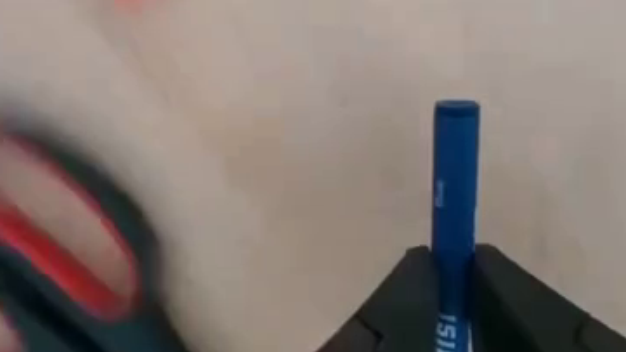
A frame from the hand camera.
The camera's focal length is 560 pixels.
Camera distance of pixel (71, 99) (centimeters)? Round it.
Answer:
15 cm
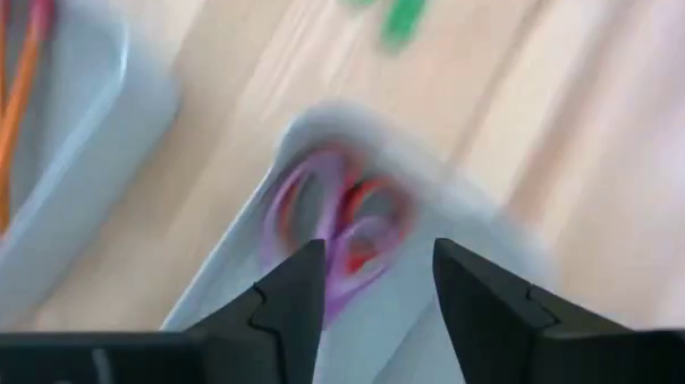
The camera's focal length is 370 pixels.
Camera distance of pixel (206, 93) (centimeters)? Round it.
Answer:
24 cm
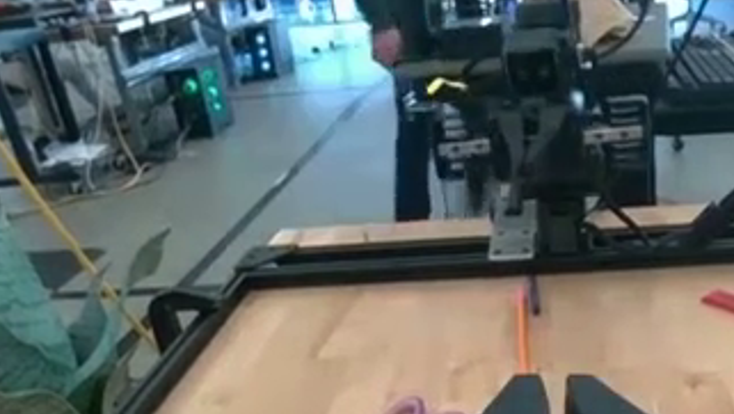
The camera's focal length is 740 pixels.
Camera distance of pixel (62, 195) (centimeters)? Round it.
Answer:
439 cm
